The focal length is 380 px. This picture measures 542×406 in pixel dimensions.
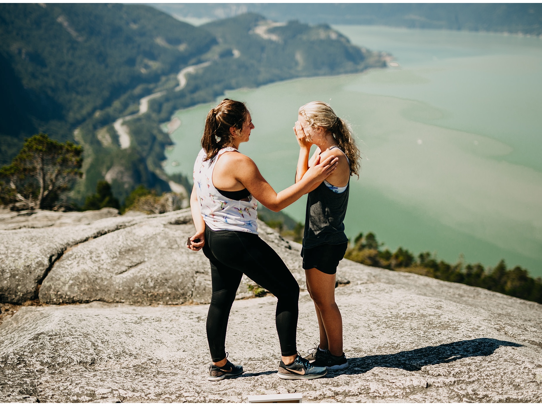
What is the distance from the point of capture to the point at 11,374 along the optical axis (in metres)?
3.92

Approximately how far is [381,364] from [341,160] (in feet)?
7.35

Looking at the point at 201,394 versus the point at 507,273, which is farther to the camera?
the point at 507,273

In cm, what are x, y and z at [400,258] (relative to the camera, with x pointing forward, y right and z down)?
(4366, 1497, 642)

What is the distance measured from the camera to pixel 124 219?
8.34 meters

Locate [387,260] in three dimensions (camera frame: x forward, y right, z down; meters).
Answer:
(42.03, 12.92, 6.35)

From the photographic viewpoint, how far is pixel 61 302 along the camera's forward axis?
20.1ft

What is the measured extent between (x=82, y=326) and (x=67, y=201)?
2840 cm

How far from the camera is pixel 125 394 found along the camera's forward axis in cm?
356

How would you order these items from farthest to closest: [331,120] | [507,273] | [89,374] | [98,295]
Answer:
[507,273] > [98,295] > [89,374] > [331,120]

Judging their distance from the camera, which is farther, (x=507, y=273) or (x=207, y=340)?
(x=507, y=273)

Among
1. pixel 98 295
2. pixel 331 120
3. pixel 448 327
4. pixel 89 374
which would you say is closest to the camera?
pixel 331 120

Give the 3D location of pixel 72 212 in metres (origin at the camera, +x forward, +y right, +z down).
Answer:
(12.56, -6.50, 0.32)

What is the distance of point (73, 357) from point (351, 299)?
396 centimetres

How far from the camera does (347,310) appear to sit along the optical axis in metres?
5.61

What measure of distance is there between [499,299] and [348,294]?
352cm

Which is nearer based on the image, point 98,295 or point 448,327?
point 448,327

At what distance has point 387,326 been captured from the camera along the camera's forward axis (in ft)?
16.4

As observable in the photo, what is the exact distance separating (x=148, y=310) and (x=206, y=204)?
133 inches

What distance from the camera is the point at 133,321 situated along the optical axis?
5.23m

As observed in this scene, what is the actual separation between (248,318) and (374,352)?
1.90 metres

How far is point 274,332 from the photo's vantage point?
16.3 ft

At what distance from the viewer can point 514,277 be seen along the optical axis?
4907 centimetres
